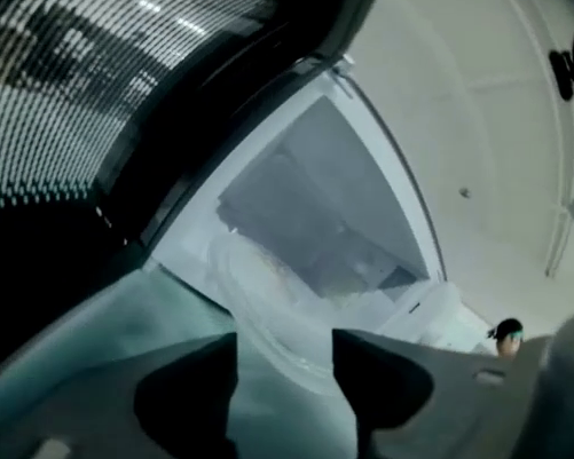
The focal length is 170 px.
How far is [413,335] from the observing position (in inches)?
8.19

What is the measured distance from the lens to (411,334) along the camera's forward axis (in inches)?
8.25

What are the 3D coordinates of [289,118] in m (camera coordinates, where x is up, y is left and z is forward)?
(0.087, -0.002, 0.125)

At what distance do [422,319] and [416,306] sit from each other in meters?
0.03

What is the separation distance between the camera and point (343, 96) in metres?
0.12

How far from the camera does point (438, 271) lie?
0.657 feet

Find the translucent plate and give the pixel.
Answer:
(261,300)

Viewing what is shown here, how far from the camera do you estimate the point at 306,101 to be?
121 mm

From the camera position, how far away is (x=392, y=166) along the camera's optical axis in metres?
0.14

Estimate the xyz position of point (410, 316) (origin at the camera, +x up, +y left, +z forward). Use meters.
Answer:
(-0.133, -0.198, 0.221)

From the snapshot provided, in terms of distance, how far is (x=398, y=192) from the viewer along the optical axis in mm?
154

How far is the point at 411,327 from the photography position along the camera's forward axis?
21.4 centimetres
